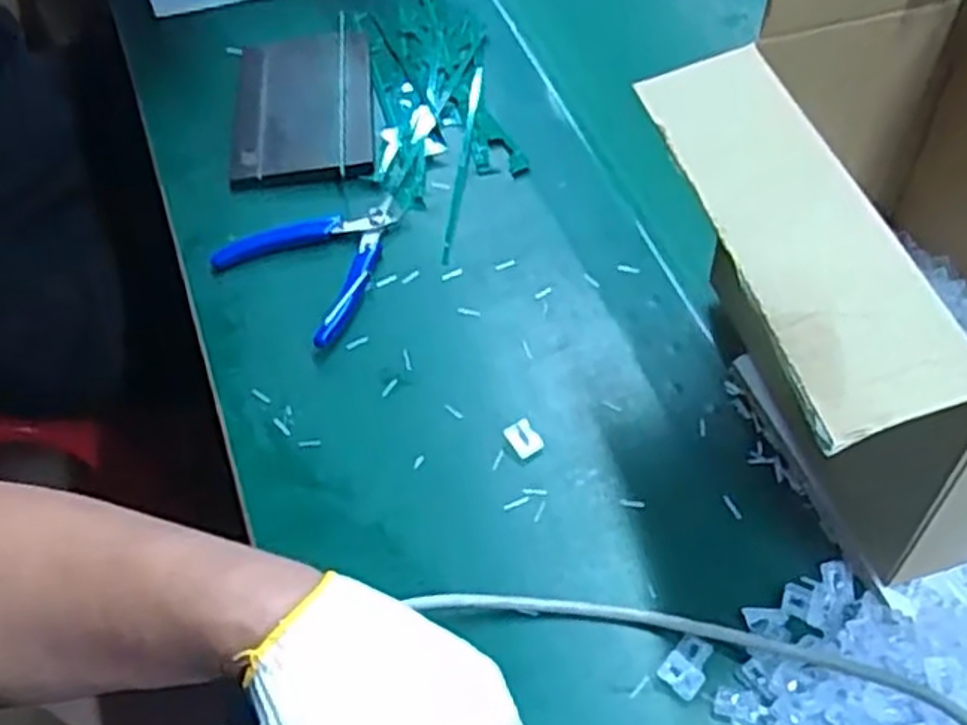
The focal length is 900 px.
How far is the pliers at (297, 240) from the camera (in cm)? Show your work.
Opposite edges: (396, 222), (315, 332)
Actual size parallel to the image plane ~ 8.9 cm
Size in pixels = sqrt((396 - 315)**2 + (332 - 222)**2) = 137 px
Distance = focal length * actual size / size in pixels = 900 * 8.9 / 137 = 58.5 cm
